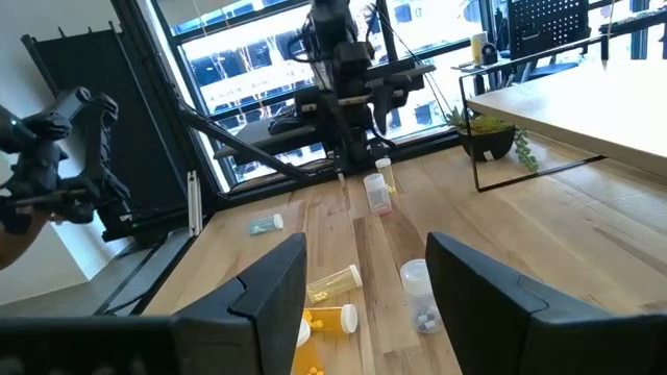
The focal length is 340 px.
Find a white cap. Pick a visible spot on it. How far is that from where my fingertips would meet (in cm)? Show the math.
Where the fingertips would meet: pixel (373, 245), depth ≈ 10.9 cm
White cap: pixel (348, 310), depth ≈ 32.8 cm
Forward = object depth - fingertip depth = 32.8 - 10.9 = 21.9 cm
Right of the fingertips ≈ -0.3 cm
Down from the fingertips ≈ 10.1 cm
Straight-line distance = sqrt(forward^2 + right^2 + down^2) = sqrt(21.9^2 + (-0.3)^2 + 10.1^2) = 24.1 cm
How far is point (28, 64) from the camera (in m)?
1.83
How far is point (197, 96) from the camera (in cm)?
321.8
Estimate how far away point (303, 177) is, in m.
0.75
